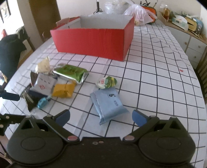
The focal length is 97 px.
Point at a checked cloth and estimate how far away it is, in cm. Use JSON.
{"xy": [155, 72], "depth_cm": 24.8}
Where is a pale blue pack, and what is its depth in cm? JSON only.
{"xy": [110, 103], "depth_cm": 18.2}
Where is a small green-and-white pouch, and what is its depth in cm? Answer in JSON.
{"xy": [106, 82], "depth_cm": 22.0}
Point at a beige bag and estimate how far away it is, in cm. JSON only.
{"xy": [43, 65], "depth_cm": 26.2}
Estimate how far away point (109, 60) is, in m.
0.29
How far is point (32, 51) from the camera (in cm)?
150.8
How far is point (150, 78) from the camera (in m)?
0.24
